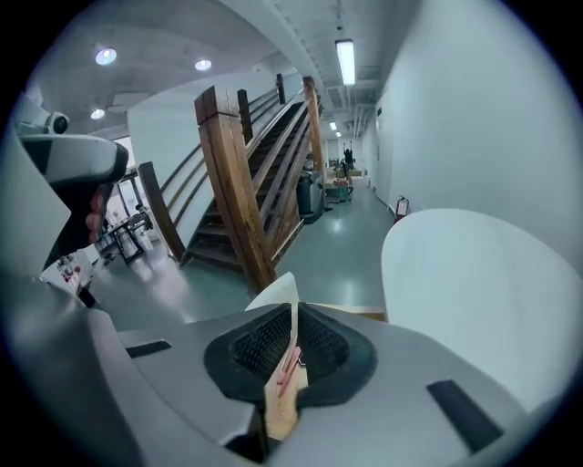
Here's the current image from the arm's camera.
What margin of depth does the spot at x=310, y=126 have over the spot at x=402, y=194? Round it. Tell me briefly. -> The spot at x=310, y=126 sits 0.5 m further back.
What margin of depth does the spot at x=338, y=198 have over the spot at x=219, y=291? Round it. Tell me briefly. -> The spot at x=338, y=198 sits 1.8 m further back.
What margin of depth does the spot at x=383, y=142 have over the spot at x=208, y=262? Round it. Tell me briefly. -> The spot at x=383, y=142 sits 0.6 m further back.
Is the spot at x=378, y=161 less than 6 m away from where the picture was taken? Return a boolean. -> true
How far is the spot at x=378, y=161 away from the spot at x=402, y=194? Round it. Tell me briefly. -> Roughly 1.7 m in a straight line.
